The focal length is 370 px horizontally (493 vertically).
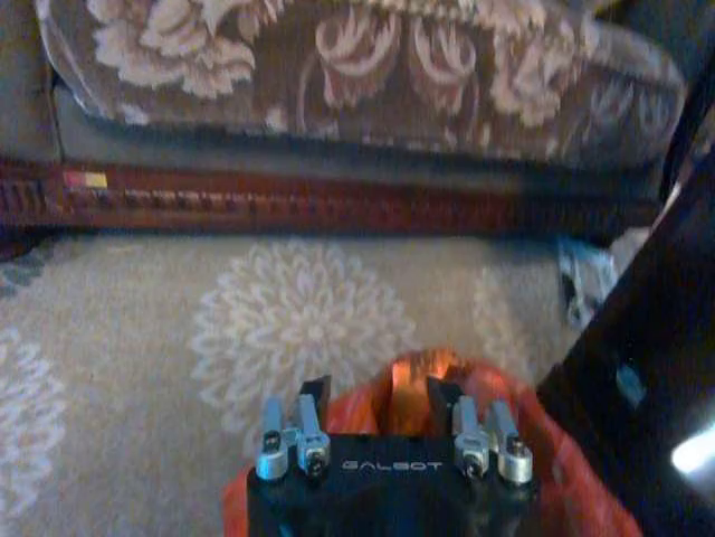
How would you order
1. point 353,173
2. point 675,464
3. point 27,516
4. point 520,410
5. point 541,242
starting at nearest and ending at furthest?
point 520,410, point 27,516, point 675,464, point 353,173, point 541,242

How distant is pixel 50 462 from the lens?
470mm

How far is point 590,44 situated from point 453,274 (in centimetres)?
47.0

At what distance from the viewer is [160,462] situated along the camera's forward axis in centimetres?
50.2

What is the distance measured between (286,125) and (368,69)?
14.5 centimetres

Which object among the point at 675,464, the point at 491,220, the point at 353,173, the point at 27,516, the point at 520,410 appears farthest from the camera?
the point at 491,220

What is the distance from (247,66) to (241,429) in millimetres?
402

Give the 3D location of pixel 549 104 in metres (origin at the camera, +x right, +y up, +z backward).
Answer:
(0.375, 0.254, -0.726)

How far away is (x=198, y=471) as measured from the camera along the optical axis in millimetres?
509

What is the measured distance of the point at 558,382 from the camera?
28.59 inches

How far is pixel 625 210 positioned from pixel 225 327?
3.911ft

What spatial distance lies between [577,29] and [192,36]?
2.362ft

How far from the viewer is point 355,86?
57.7cm

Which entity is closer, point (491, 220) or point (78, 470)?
point (78, 470)

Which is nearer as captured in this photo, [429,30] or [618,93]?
[429,30]

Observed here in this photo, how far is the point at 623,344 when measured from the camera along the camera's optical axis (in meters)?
0.620

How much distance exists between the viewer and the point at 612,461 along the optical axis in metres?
0.633

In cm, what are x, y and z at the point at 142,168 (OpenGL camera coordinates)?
(-36.9, 13.2, -60.6)

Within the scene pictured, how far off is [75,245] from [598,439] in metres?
0.999

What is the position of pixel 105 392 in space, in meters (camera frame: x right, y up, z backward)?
(-0.383, -0.133, -0.538)

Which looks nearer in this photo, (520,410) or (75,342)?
(520,410)

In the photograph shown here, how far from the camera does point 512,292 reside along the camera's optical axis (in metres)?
0.970

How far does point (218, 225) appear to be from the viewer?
699 millimetres
